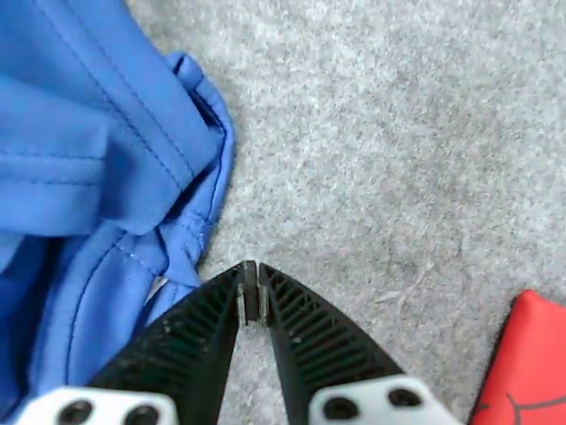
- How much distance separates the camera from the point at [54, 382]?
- About 5.2 in
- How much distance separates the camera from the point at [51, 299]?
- About 5.2 in
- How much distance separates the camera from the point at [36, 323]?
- About 5.2 in
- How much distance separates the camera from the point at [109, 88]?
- About 4.5 in
